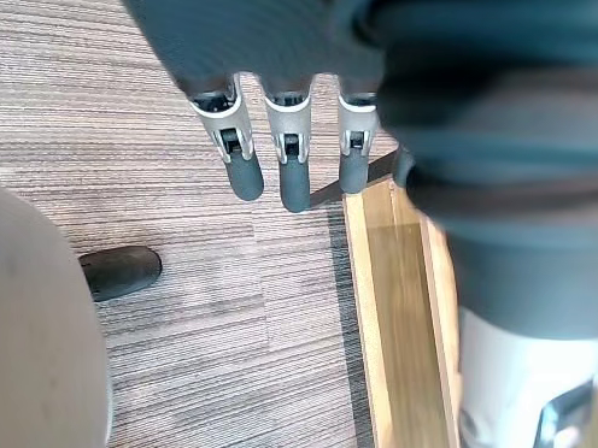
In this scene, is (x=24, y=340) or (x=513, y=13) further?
(x=24, y=340)

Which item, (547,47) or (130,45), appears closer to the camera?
(547,47)

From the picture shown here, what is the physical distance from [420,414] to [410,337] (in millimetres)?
125

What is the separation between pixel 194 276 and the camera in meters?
0.540

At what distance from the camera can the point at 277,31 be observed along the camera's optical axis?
6.2 centimetres

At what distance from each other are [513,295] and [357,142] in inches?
4.26

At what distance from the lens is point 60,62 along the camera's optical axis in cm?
50.3

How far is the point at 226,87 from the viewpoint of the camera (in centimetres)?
9.4

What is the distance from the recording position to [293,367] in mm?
587

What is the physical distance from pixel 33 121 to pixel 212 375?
41.3 centimetres

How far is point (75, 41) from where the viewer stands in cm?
51.3

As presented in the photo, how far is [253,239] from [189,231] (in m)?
0.098

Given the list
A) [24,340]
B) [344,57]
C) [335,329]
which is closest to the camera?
[344,57]

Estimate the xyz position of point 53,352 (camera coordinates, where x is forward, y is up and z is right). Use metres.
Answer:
(0.137, -0.049, -0.093)

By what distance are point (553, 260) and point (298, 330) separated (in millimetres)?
578

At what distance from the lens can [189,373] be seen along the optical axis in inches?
20.51

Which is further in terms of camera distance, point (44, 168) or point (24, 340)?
point (44, 168)

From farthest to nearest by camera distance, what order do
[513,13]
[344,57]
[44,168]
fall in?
1. [44,168]
2. [344,57]
3. [513,13]

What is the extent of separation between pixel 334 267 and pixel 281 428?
0.917 ft

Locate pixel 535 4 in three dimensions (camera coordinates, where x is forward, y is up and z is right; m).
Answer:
(0.038, 0.022, 0.024)

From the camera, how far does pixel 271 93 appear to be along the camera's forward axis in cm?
10.8

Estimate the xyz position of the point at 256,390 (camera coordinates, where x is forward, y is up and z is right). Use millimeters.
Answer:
(558, -264, -68)

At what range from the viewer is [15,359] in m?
0.120
